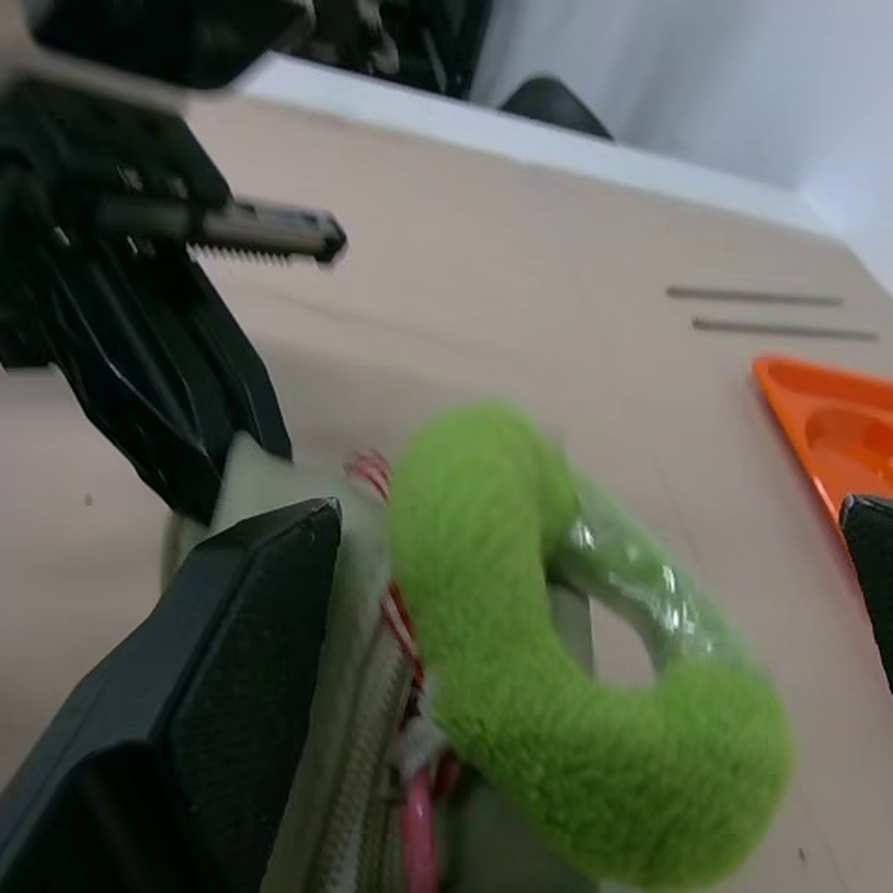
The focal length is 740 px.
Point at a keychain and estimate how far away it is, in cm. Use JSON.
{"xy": [570, 687], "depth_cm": 8.7}
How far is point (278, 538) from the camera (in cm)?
8.1
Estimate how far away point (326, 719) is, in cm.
9.6
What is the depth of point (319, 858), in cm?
9.0
